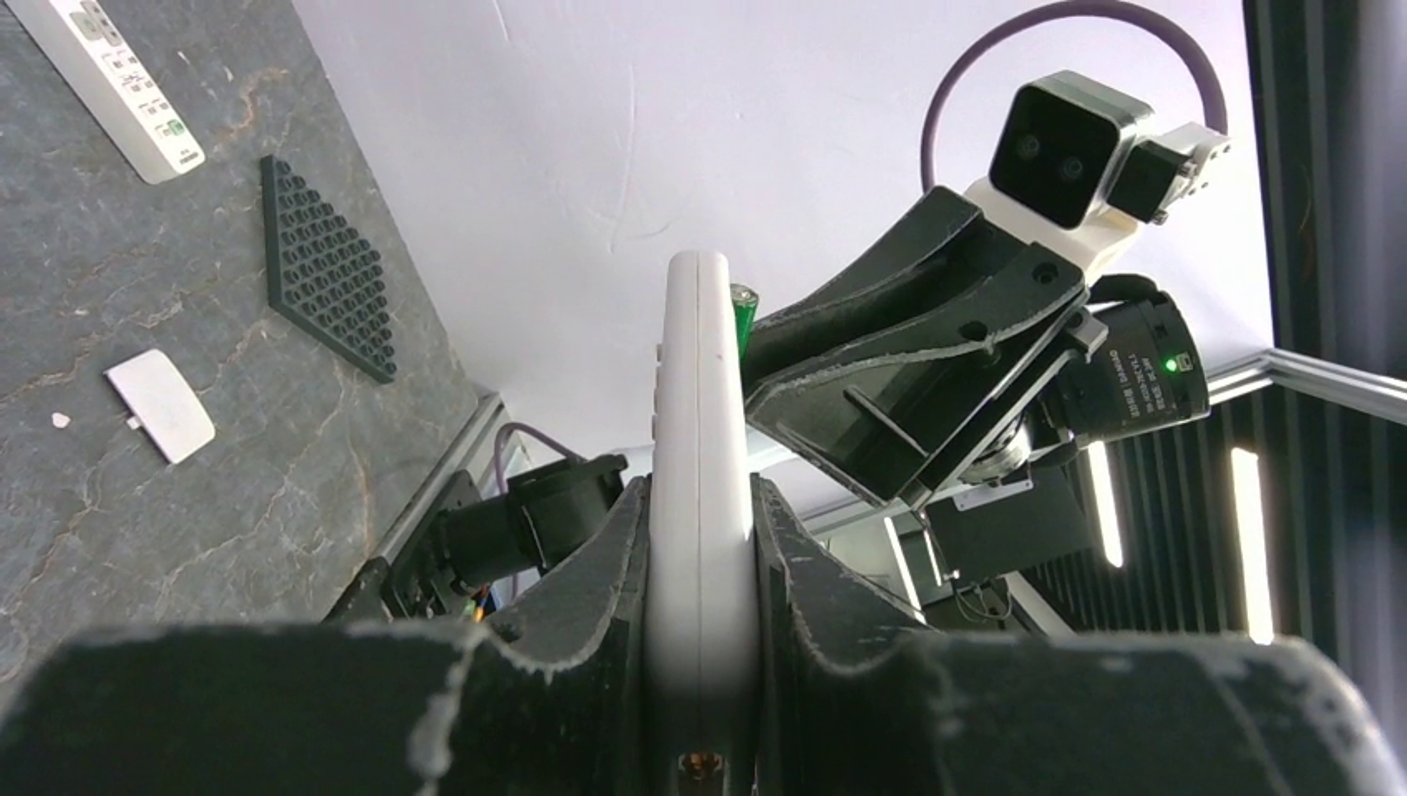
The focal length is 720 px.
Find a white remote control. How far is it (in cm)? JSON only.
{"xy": [143, 133], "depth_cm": 35.9}
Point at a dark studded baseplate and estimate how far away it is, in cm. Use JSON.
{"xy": [324, 261], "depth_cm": 50.7}
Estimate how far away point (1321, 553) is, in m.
2.576
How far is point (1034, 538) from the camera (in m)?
1.045
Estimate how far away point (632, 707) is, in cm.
8.2
